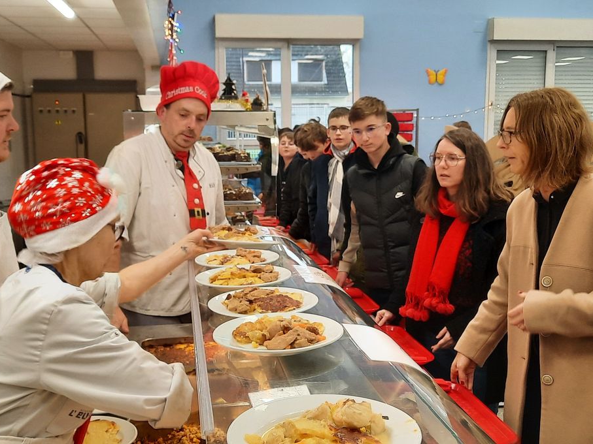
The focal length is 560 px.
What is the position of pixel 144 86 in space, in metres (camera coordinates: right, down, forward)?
(-2.79, -2.49, 10.16)

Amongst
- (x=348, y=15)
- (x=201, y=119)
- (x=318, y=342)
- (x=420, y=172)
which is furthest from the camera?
(x=348, y=15)

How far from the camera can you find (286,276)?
2.14 m

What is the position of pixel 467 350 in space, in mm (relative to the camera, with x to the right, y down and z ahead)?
(608, 457, 2011)

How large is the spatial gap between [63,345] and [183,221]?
57.2 inches

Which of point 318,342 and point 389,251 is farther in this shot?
point 389,251

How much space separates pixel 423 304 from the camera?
8.83ft

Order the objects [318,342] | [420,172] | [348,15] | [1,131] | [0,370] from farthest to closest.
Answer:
[348,15], [420,172], [1,131], [318,342], [0,370]

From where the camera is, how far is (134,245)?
254 cm

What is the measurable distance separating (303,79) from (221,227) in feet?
25.7

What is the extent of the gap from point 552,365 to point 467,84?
926cm

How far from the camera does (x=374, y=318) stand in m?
3.03

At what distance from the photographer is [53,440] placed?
1.28 meters

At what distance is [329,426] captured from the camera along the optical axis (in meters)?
1.10

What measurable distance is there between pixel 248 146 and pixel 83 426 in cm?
669

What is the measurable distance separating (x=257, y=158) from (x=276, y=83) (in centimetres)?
407

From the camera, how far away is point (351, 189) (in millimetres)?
3408

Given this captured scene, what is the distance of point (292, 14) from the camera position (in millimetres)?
9683

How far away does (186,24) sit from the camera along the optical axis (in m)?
9.43

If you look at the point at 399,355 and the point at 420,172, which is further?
the point at 420,172

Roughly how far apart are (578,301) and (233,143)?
5549 mm

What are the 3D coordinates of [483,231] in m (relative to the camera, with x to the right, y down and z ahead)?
(0.84, 0.04, 2.55)

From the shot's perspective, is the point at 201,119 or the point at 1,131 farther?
the point at 201,119
